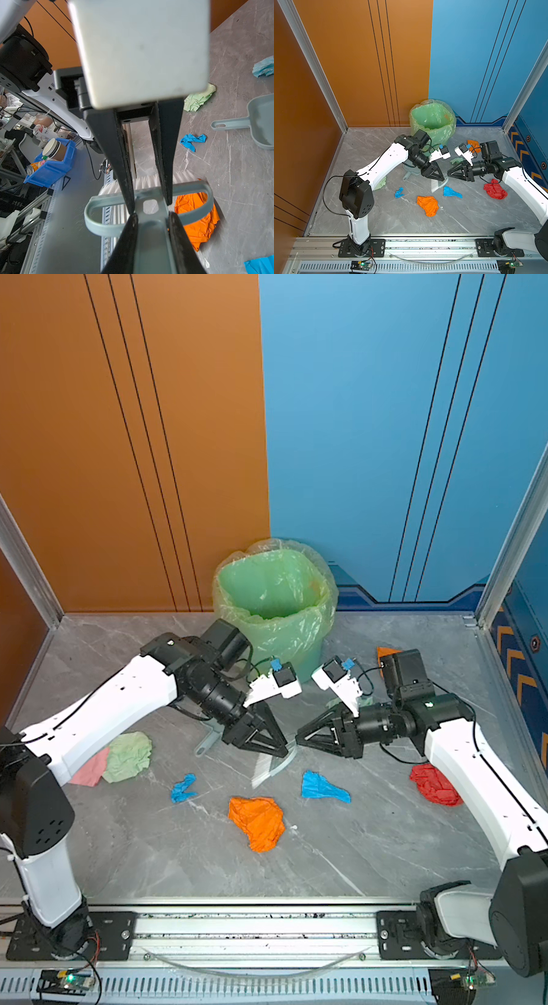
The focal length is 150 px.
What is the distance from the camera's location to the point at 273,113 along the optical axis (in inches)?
11.47

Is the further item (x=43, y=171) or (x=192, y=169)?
(x=43, y=171)

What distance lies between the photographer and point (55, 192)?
0.81 metres

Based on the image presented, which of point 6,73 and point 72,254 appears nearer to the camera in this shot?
point 6,73

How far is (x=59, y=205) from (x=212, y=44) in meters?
0.88

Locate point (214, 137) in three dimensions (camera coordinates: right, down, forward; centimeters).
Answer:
(19.2, 0.0, 36.1)

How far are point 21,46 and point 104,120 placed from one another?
0.33 m

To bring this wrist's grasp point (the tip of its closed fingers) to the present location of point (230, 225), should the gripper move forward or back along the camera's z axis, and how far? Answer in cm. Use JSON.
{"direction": "forward", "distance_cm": 16.1}

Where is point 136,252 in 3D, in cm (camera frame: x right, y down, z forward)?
(0.0, 5.4, 7.9)

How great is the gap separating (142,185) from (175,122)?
0.07 meters

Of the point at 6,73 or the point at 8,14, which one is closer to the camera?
the point at 8,14

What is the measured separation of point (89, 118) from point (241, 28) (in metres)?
0.65

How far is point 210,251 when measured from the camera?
0.852ft

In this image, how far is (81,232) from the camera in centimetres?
52.2

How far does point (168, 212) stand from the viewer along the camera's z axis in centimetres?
10.4

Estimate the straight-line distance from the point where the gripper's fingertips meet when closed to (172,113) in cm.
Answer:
6.5

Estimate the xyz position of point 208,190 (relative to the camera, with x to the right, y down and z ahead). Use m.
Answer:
(0.064, 0.044, 0.130)

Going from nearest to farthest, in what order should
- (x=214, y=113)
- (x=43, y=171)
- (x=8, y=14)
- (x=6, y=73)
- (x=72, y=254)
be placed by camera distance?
(x=8, y=14), (x=6, y=73), (x=214, y=113), (x=72, y=254), (x=43, y=171)

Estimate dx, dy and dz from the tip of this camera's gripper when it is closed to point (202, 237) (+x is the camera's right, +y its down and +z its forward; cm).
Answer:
(10.4, 11.5, 16.3)

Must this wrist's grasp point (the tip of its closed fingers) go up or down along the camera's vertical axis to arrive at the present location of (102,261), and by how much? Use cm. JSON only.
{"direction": "down", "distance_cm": 24.6}

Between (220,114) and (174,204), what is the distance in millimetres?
240

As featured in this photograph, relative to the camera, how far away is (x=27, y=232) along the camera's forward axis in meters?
0.78

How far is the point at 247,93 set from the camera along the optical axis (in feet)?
1.17

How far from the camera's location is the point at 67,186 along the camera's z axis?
0.75 meters

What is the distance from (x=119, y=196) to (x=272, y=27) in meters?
0.60

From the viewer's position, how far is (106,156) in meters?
0.11

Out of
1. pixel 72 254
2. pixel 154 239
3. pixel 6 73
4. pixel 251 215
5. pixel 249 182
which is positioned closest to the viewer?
pixel 154 239
